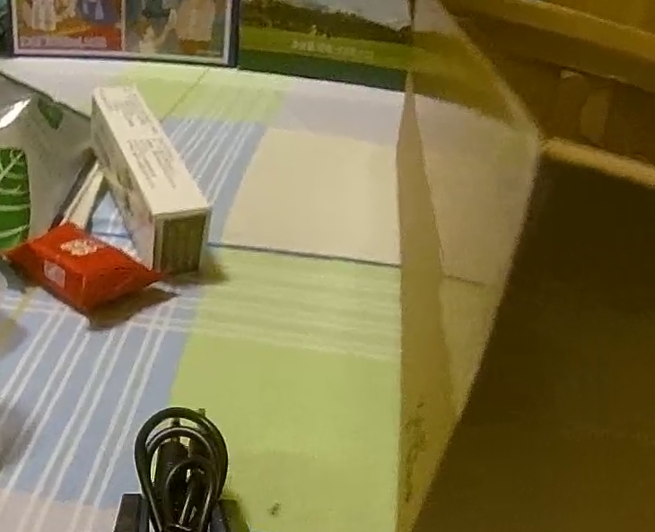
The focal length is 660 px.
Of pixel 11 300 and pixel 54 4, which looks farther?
pixel 54 4

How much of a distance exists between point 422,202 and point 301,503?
0.135 m

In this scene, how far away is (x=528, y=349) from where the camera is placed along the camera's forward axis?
0.138 meters

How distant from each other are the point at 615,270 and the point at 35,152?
0.941ft

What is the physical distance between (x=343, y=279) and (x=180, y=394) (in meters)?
0.112

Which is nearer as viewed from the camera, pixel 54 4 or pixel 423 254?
pixel 423 254

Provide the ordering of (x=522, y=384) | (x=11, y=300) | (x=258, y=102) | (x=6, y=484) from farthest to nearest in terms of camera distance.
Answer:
(x=258, y=102) > (x=11, y=300) > (x=6, y=484) > (x=522, y=384)

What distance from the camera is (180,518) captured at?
12.6cm

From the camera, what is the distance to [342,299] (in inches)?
12.05

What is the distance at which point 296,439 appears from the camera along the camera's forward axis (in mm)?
225

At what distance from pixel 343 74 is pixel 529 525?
50.3 centimetres

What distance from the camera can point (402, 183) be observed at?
0.377m

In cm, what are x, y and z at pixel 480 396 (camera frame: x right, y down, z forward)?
(3.5, 2.8, 14.5)

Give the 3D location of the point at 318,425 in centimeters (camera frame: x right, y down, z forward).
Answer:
(-0.2, 5.6, 23.3)

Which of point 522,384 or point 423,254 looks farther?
point 423,254

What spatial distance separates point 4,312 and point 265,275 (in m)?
0.120

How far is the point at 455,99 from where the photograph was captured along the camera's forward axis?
0.683ft

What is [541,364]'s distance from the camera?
13.9 cm

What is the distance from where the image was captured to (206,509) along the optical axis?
12.5 centimetres

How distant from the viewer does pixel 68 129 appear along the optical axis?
366mm

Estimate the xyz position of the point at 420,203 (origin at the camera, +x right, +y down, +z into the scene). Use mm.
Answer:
(39, -26, 278)

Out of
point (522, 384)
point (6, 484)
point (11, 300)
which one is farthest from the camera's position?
point (11, 300)

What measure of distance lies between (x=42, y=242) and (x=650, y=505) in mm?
256
